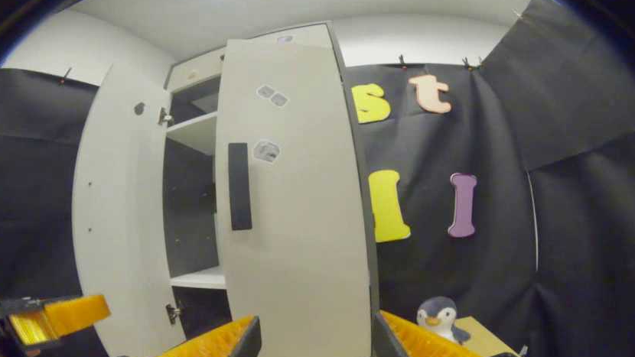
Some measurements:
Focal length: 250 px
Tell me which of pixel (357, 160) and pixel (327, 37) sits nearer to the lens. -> Should be pixel (357, 160).
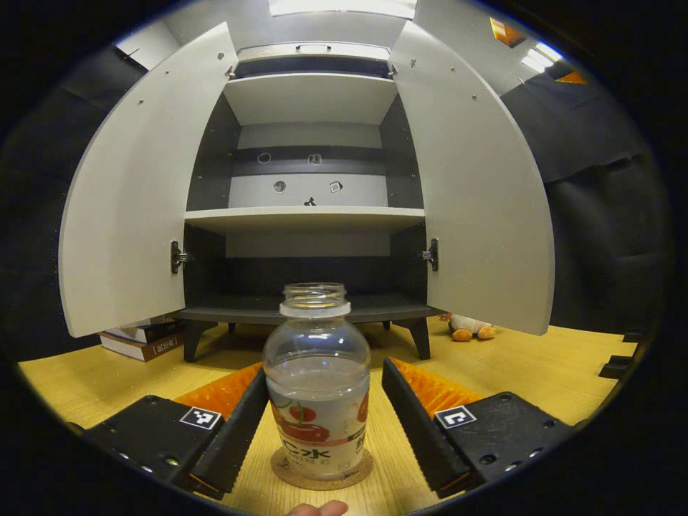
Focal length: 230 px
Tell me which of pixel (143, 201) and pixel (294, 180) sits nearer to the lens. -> Should be pixel (143, 201).
